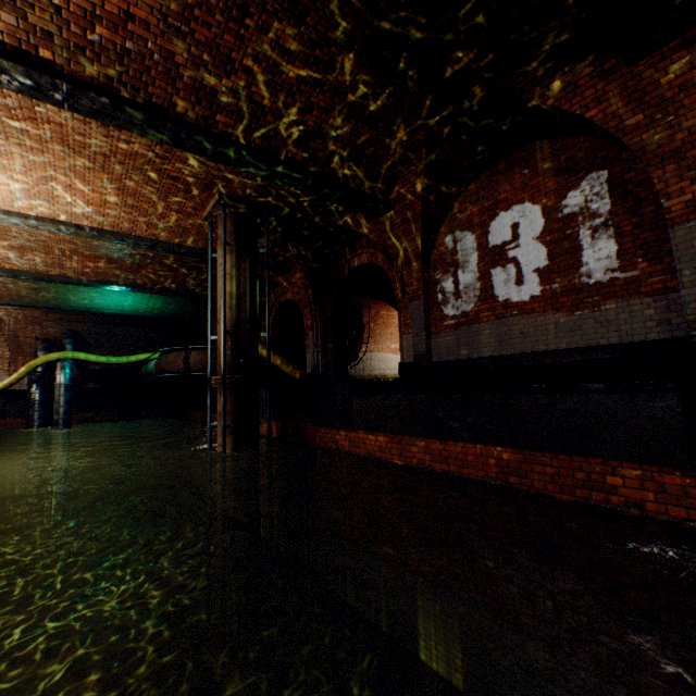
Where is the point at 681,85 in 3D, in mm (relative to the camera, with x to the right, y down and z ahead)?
(4348, -3426, 4539)

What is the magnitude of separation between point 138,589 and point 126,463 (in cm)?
1126

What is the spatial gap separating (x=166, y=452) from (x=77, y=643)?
13.5 metres

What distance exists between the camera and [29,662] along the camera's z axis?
715 centimetres

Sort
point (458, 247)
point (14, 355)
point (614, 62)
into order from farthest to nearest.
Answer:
point (14, 355), point (458, 247), point (614, 62)

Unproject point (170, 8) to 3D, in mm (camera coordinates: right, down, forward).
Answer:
(-2114, -4040, 4137)

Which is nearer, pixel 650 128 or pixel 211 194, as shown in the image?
pixel 650 128

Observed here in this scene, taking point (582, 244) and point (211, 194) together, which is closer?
point (582, 244)

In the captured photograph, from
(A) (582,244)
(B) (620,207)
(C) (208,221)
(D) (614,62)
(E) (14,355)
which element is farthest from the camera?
(E) (14,355)

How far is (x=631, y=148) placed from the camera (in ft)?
16.9

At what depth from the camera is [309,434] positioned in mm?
9039

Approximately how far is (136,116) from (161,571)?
11858 millimetres

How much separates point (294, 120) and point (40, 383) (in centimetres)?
1857

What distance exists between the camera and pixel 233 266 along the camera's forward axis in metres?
8.38

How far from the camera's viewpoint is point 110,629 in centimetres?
806

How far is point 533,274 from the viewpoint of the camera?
665 centimetres

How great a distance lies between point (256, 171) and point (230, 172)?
0.81 m

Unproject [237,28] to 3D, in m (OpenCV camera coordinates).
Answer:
(-1.40, -4.06, 4.43)

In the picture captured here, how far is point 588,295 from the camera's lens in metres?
5.90

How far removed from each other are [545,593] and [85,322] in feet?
80.2

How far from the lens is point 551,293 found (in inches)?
251

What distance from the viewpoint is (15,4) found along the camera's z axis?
12.8 feet

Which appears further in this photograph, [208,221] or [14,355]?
[14,355]
